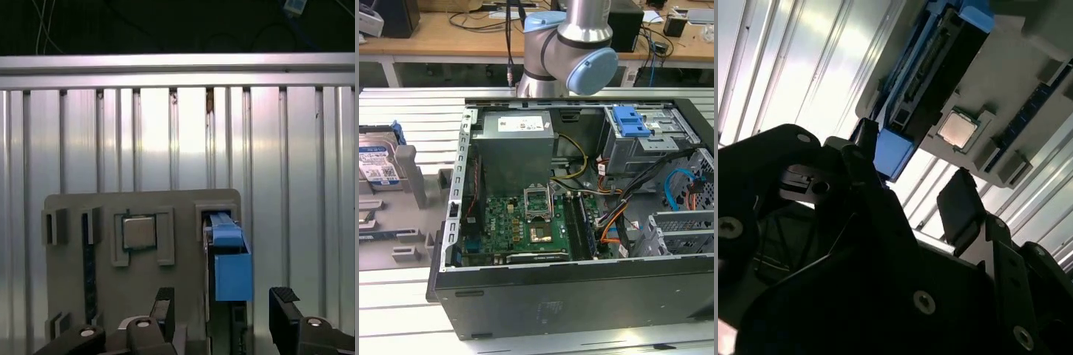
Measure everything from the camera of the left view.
[request] How far away from the viewer does the surface at x=243, y=26 sit?
[reply] Roughly 118.0 cm.
[request] Estimate the real-world distance between the disk at pixel x=229, y=258 and the surface at x=337, y=81.
[reply] About 26.0 cm.
[request] Which object lies further away from the lens, the disk at pixel x=229, y=258 or the surface at x=342, y=84?
[reply] The surface at x=342, y=84 is the more distant one.
